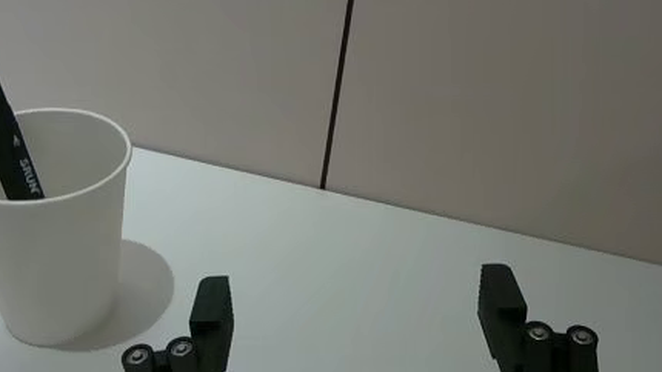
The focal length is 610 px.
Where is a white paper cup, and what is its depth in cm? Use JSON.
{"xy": [48, 252], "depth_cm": 29.6}
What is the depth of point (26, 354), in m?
0.346
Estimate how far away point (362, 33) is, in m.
0.435
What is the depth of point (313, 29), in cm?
44.2
